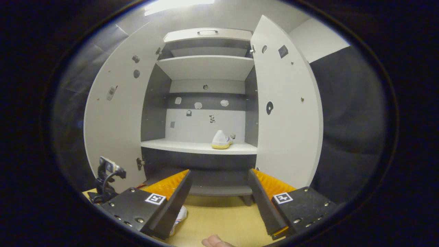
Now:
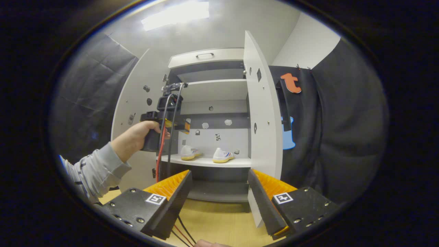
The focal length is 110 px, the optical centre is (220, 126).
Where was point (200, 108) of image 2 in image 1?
[193, 86]
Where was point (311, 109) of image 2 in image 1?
hidden
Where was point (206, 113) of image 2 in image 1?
[200, 91]
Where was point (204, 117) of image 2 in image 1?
[197, 96]
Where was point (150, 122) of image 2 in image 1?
moved
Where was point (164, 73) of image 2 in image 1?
[159, 46]
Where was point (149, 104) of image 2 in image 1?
[135, 76]
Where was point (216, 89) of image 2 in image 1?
[216, 65]
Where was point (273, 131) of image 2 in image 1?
[313, 109]
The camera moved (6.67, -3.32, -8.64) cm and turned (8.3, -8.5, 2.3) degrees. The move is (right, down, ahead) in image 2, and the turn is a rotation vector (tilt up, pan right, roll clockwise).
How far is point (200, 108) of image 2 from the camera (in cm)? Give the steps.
In image 1: (193, 86)
Lens distortion: too large to triangulate
Estimated depth ≈ 81.6 cm
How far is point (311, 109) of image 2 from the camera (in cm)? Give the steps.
In image 1: hidden, so can't triangulate
Estimated depth ≈ 80.5 cm
